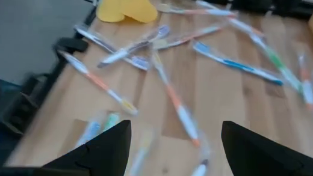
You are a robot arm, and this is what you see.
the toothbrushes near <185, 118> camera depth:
29.9 centimetres
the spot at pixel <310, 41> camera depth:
46.7 centimetres
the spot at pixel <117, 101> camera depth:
31.2 centimetres
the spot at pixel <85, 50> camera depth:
37.2 centimetres
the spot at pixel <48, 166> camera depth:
5.8 centimetres
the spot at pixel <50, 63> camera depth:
145.0 centimetres
